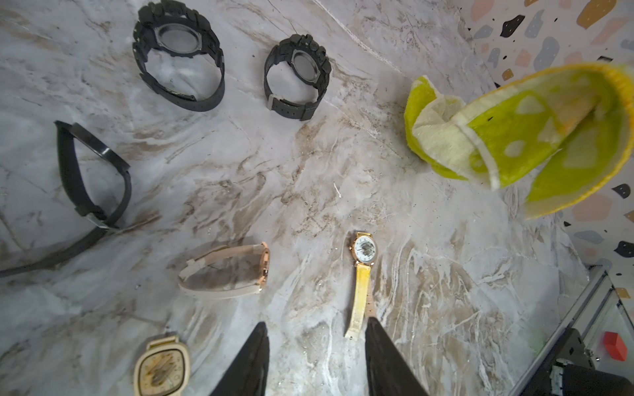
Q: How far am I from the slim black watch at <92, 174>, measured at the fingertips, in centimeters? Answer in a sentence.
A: Measured from the fingertips, the slim black watch at <92, 174> is 20.9 centimeters away.
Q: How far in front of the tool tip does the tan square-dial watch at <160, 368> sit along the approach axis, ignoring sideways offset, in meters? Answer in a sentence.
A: In the pointing direction, the distance still to close between the jaws and the tan square-dial watch at <160, 368> is 0.032 meters.
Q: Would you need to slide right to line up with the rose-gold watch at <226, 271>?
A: Nope.
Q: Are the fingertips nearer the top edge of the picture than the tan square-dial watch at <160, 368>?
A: Yep.
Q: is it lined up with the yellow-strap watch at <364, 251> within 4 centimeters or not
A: Nope.
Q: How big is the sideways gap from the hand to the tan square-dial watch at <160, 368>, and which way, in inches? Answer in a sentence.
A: The left-right offset of the tan square-dial watch at <160, 368> with respect to the end effector is 4.4 inches to the left.
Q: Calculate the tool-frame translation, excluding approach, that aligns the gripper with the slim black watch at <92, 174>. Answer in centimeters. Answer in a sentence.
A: It's 17.7 centimeters to the left and 2.9 centimeters up in the gripper's frame.
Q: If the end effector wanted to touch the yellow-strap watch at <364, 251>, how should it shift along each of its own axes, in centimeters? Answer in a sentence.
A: It's 5.6 centimeters to the right, 6.5 centimeters down and 13.5 centimeters forward in the gripper's frame.
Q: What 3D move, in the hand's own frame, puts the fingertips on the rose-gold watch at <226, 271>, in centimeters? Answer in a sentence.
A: Shift 7.7 centimeters to the left, 5.0 centimeters down and 9.0 centimeters forward.
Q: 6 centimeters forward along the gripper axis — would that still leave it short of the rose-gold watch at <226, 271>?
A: Yep.
